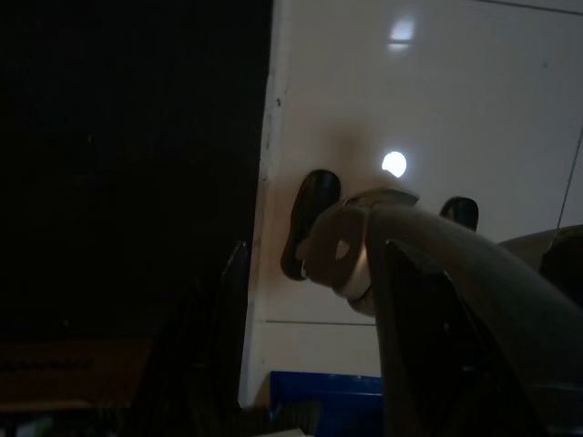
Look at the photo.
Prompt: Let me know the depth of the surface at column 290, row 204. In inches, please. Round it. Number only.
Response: 23

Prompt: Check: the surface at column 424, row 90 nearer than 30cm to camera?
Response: No

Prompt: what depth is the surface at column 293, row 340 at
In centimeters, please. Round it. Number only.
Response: 64

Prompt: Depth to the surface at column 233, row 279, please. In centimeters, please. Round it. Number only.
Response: 9

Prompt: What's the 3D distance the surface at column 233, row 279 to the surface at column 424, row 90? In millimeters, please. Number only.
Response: 594

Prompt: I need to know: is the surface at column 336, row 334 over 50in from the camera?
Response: No

